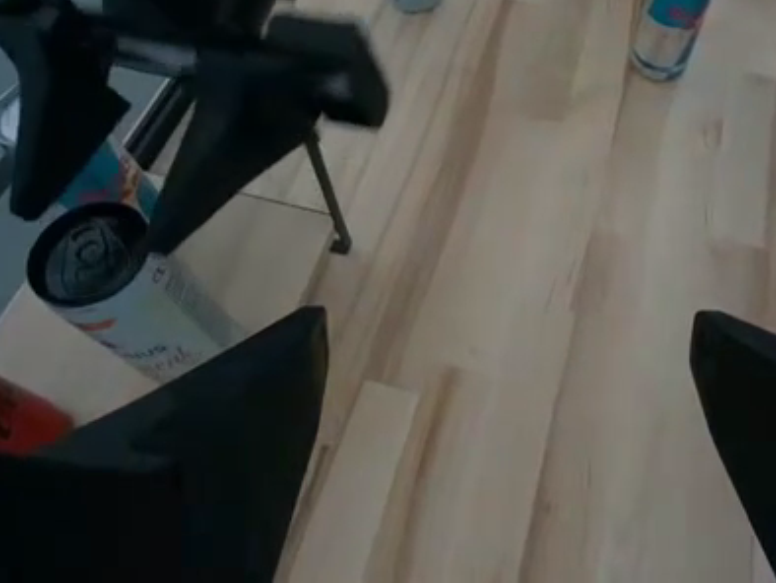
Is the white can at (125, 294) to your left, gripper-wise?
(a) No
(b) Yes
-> (b) Yes
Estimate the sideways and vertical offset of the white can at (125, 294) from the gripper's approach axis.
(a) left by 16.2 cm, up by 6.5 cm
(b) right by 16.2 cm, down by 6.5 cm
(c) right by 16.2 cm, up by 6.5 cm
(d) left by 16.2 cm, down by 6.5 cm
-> (d) left by 16.2 cm, down by 6.5 cm
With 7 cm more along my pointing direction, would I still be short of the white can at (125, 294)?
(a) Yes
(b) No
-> (a) Yes
